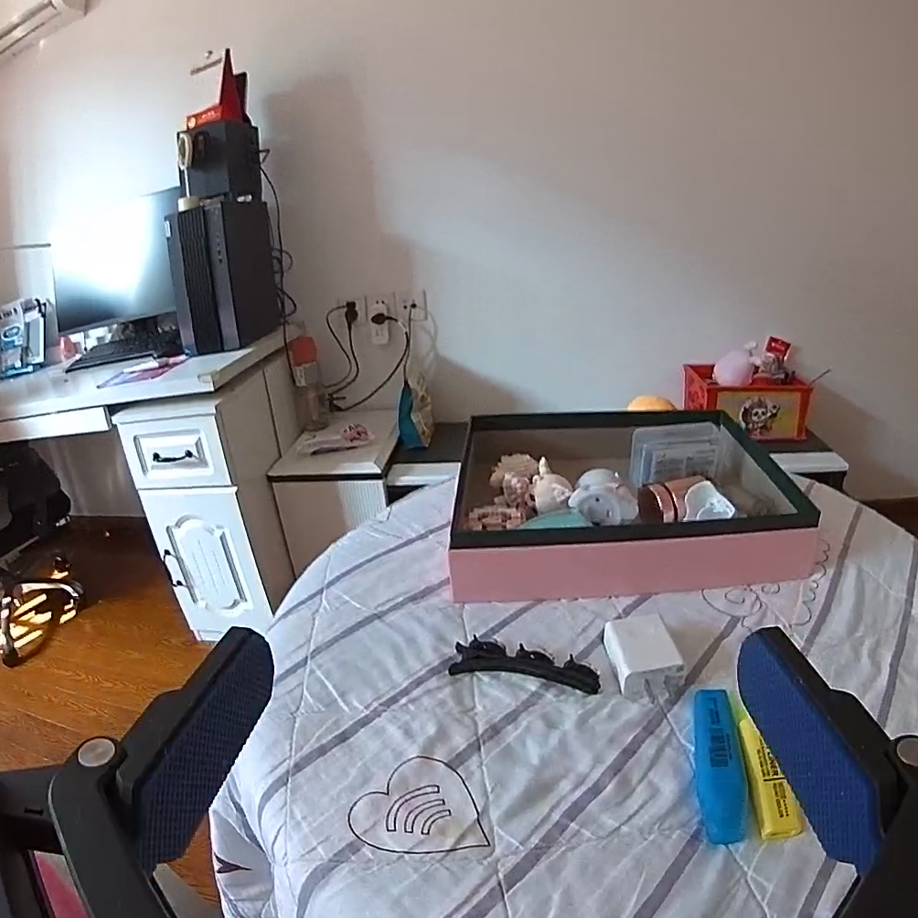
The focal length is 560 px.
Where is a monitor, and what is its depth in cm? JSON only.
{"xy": [110, 257], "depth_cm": 129.4}
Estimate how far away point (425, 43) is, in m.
1.224
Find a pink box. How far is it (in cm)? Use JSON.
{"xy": [770, 542], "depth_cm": 38.7}
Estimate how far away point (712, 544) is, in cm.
38.7
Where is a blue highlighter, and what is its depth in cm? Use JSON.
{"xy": [714, 731], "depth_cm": 26.6}
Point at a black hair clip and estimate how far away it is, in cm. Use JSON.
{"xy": [480, 653], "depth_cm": 34.1}
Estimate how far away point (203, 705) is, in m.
0.077
